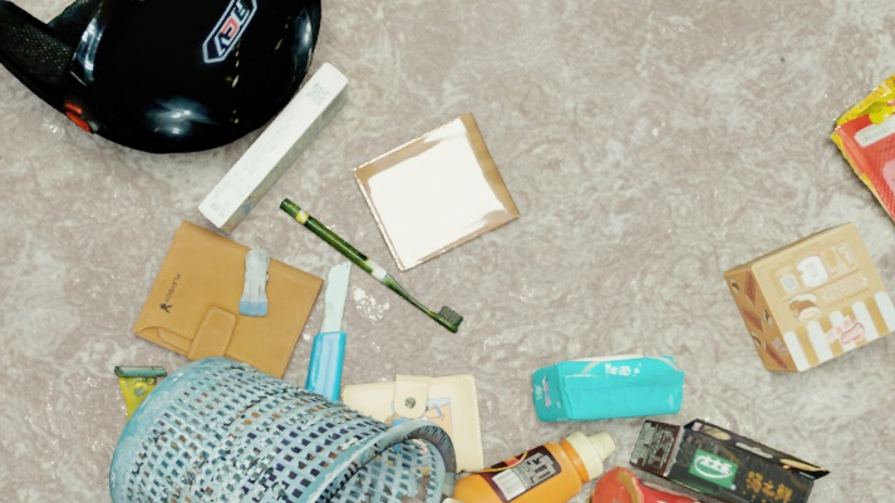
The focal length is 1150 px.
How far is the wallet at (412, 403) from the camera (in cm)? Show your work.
Endpoints: (341, 401), (478, 402)
Real size ≈ 11.5 cm
Size in pixels = √((478 - 341)² + (402 - 401)²) = 137 px
Distance = focal length × real size / size in pixels = 1150 × 11.5 / 137 = 96.5 cm
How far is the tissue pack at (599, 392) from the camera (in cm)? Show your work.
Endpoints: (532, 393), (683, 382)
Real size ≈ 12.0 cm
Size in pixels = √((683 - 532)² + (393 - 382)²) = 151 px
Distance = focal length × real size / size in pixels = 1150 × 12.0 / 151 = 91.4 cm
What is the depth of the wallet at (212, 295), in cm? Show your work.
Endpoints: (158, 272), (302, 335)
Real size ≈ 13.2 cm
Size in pixels = √((302 - 158)² + (335 - 272)²) = 157 px
Distance = focal length × real size / size in pixels = 1150 × 13.2 / 157 = 96.7 cm
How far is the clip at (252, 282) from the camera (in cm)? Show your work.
Endpoints: (255, 248), (252, 316)
Real size ≈ 5.6 cm
Size in pixels = √((255 - 252)² + (316 - 248)²) = 68 px
Distance = focal length × real size / size in pixels = 1150 × 5.6 / 68 = 94.7 cm
